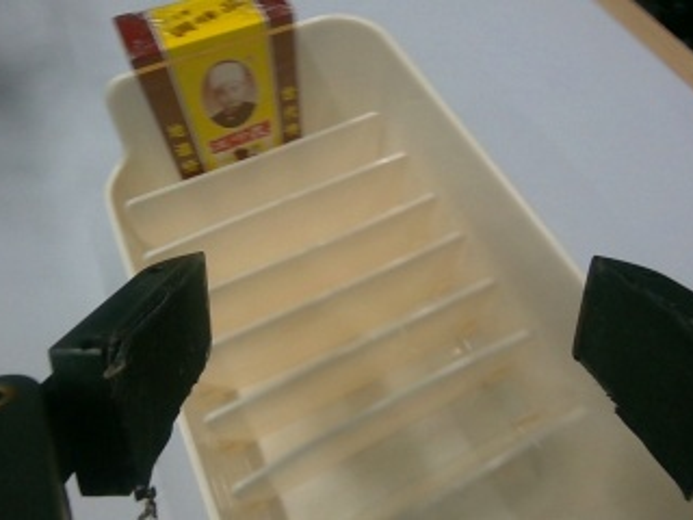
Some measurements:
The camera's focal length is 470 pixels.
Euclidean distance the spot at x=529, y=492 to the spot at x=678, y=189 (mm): 216
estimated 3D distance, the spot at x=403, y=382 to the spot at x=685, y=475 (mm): 165
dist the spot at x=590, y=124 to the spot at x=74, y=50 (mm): 366
